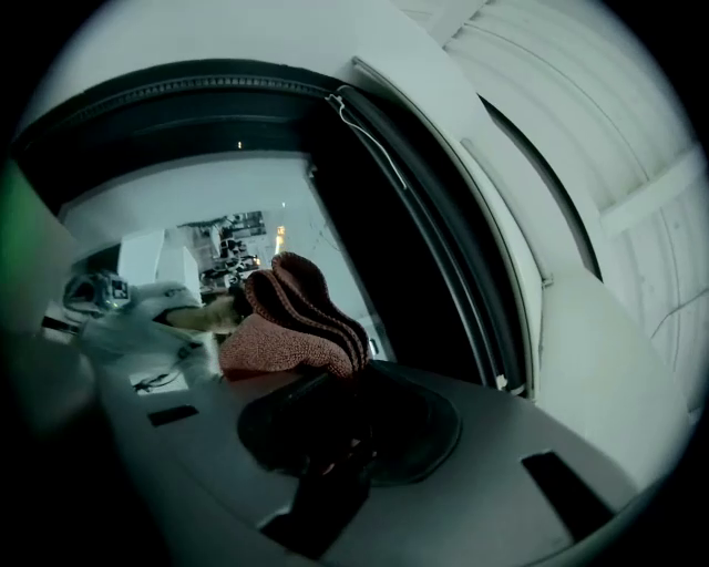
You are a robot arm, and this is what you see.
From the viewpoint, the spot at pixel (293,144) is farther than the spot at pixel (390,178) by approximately 15.4 cm.
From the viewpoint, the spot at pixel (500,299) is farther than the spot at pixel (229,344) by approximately 9.0 cm.
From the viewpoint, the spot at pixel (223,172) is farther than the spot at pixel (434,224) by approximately 14.4 cm.
